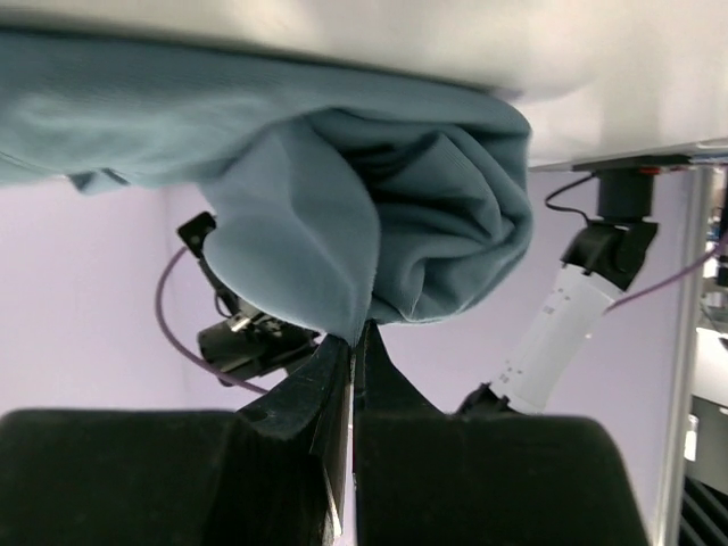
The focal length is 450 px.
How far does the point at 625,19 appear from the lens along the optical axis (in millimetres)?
90

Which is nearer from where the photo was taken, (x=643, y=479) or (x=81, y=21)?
(x=81, y=21)

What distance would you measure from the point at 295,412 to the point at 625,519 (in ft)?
0.174

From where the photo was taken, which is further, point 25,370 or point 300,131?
point 25,370

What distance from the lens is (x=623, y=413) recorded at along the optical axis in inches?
34.03

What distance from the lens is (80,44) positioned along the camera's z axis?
0.087m

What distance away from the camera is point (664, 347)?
2.769 ft

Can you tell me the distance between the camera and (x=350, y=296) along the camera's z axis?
5.09 inches

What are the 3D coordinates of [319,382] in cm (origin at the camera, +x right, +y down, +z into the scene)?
(-1.1, 2.2, 8.9)

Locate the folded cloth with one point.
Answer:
(375, 228)

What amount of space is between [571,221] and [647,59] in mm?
797

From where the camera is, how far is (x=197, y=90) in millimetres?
98

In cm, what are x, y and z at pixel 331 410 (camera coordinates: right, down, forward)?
(-0.7, 2.4, 7.7)

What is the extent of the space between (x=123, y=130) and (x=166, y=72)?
0.025m

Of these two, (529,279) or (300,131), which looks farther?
(529,279)

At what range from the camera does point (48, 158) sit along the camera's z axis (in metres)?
0.116

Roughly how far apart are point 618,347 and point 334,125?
88.4 cm

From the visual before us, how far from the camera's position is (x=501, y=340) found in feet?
2.949
